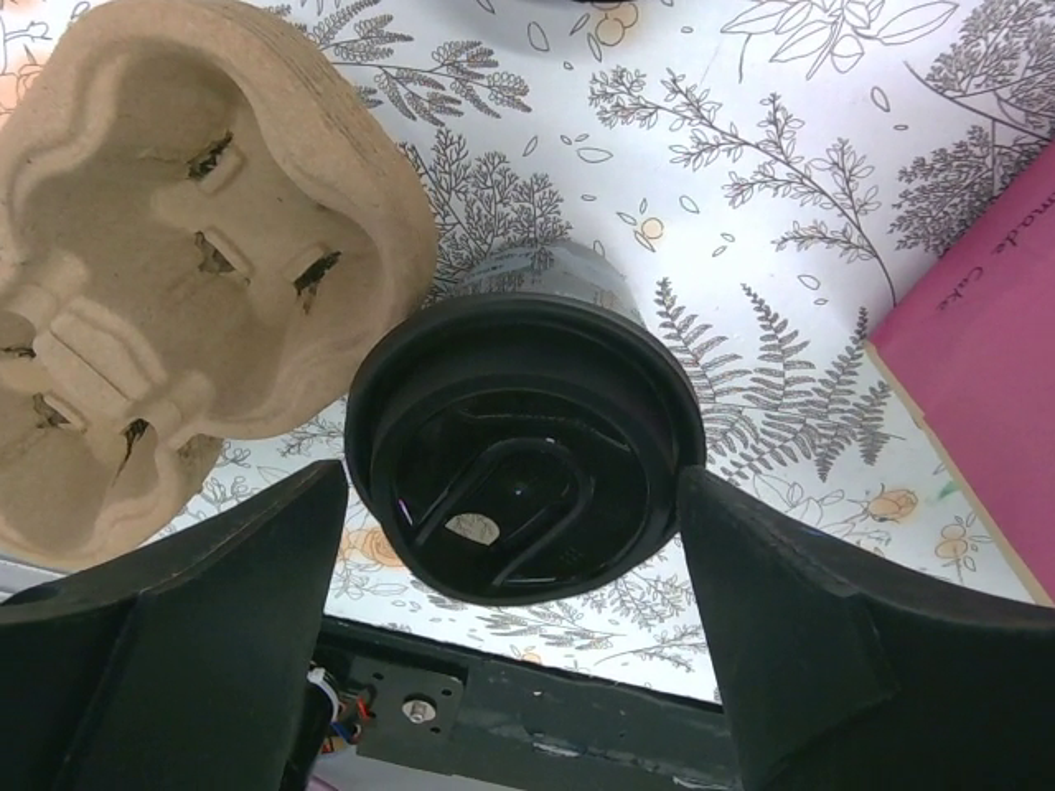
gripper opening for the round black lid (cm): 9
